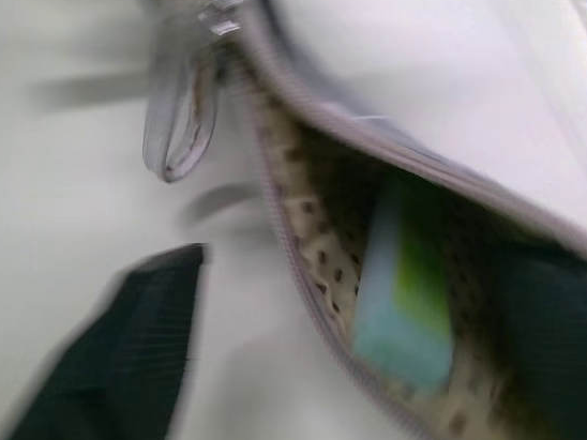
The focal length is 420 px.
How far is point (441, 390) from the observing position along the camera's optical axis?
94 millimetres

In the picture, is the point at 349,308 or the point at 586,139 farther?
the point at 586,139

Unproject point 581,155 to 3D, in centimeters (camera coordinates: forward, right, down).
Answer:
(28.7, 20.0, -4.5)

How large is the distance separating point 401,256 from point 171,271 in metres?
0.05

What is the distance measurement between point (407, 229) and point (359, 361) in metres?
0.03

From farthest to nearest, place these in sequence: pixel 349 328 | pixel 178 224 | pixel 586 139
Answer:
pixel 586 139
pixel 178 224
pixel 349 328

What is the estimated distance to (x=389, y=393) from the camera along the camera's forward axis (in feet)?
0.33

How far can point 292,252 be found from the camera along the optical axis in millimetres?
109

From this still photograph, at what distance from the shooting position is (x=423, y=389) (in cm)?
9.4

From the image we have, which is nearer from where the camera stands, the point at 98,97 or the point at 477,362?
the point at 477,362

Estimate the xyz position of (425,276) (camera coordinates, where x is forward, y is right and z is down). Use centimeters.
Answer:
(9.8, 3.1, 1.3)

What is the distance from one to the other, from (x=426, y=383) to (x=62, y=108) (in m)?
0.15

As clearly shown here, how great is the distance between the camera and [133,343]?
64mm

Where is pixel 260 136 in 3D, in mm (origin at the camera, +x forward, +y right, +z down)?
(110, -8, -21)

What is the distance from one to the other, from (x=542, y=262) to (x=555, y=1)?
1.296 feet

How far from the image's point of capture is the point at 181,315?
8.2 cm

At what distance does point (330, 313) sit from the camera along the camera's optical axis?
10.5 cm

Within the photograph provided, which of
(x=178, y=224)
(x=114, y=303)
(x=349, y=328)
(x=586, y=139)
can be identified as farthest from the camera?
(x=586, y=139)

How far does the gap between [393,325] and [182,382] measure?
4.6 cm

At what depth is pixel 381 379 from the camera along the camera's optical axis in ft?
0.32

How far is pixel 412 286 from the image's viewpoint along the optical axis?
0.10m

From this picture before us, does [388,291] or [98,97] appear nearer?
[388,291]

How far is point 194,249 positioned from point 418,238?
53 millimetres
